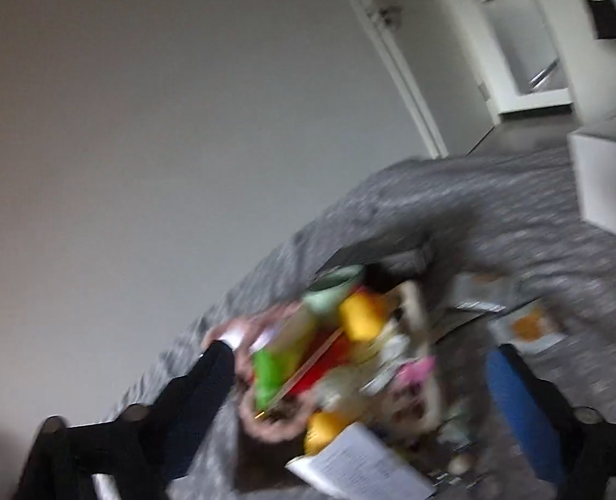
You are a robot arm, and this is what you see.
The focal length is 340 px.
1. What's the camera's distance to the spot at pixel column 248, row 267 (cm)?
around 130.3 centimeters
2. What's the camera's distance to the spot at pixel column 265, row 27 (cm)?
around 121.4 centimeters
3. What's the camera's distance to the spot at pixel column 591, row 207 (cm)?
around 26.9 centimeters
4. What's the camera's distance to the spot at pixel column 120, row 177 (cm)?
around 104.5 centimeters
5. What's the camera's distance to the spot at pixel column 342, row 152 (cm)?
around 146.3 centimeters
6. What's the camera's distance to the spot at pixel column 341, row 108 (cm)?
around 143.7 centimeters
